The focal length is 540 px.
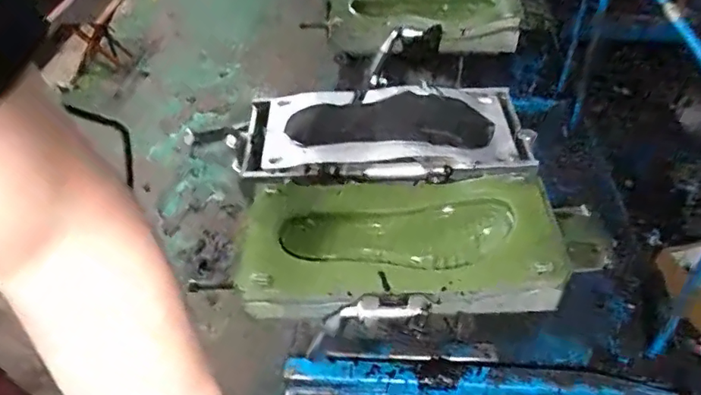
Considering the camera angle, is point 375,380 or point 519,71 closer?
point 375,380

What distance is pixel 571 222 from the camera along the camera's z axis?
0.67m

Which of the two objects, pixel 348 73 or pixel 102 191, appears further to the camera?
pixel 348 73

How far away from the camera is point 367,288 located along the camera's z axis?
2.061ft

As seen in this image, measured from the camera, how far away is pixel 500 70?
1.05 metres

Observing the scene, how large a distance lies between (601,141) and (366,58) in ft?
1.63

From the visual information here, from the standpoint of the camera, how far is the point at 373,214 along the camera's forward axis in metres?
0.72

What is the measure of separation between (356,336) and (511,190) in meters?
0.29

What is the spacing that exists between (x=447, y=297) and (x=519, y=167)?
8.45 inches

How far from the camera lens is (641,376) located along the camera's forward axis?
2.248 ft

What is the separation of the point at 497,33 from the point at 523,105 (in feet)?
0.50

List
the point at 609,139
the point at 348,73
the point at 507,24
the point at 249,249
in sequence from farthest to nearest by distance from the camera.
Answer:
the point at 348,73 > the point at 507,24 > the point at 609,139 > the point at 249,249

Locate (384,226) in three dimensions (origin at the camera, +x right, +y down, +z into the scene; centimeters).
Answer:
(4.4, 3.8, 71.5)

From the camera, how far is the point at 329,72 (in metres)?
1.33

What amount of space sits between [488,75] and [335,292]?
2.142 ft

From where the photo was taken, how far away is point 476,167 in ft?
2.44

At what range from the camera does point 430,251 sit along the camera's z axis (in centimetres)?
68.8

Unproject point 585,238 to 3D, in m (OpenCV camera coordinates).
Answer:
(0.285, 0.050, 0.657)

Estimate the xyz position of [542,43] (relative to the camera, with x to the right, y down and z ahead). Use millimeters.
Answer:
(346, -276, 973)

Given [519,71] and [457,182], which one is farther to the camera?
[519,71]

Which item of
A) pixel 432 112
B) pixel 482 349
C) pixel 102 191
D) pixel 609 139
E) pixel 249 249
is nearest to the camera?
pixel 102 191

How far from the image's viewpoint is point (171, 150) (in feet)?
2.42

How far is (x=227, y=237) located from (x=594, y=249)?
1.431 feet
